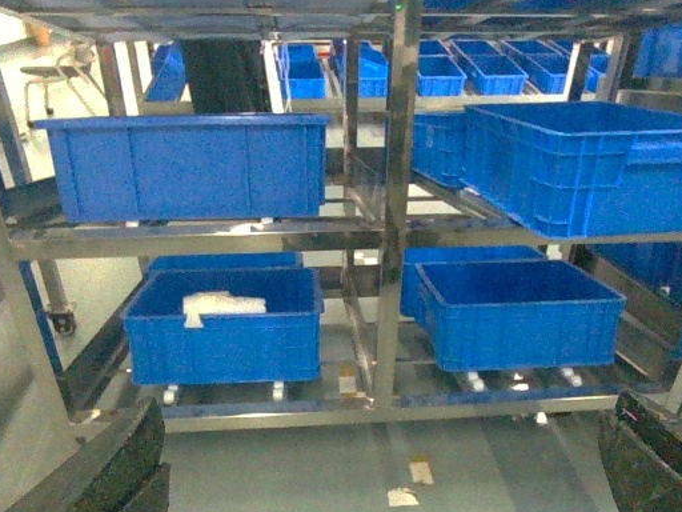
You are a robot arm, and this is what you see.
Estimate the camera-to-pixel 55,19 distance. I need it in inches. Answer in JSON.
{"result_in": 41.9}

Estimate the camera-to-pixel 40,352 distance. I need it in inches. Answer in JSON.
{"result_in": 38.9}

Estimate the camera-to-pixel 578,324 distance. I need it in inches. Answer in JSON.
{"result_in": 48.4}

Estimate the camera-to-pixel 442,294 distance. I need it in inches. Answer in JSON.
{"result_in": 59.1}

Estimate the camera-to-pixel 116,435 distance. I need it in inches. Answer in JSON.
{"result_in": 3.3}

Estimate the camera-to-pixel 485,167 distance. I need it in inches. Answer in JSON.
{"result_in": 42.2}

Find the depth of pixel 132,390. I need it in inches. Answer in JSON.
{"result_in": 52.5}

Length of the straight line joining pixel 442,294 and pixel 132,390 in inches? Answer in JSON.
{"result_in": 33.6}

